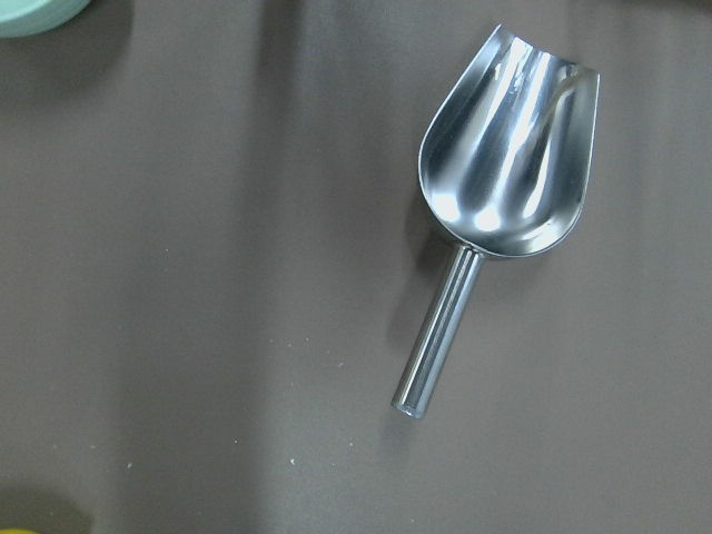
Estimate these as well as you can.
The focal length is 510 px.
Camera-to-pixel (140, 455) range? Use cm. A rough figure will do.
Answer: It's roughly 31 cm from the lens.
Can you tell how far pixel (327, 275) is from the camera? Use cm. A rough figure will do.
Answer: About 32 cm from the camera.
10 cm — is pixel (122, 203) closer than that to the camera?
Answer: No
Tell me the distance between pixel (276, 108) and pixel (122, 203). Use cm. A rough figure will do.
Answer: Best guess: 11 cm.
